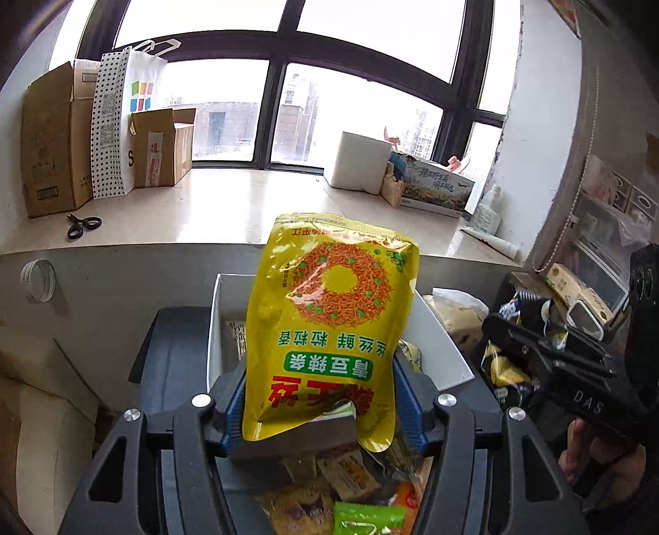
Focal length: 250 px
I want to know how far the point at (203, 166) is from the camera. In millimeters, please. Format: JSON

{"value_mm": 728}

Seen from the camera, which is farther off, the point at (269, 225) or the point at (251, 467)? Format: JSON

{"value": "point at (269, 225)"}

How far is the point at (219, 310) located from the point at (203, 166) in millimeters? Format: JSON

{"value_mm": 665}

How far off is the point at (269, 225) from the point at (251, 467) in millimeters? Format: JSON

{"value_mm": 381}

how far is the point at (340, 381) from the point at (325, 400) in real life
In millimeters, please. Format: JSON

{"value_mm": 11}

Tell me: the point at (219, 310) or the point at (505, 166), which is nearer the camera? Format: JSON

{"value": "point at (219, 310)"}

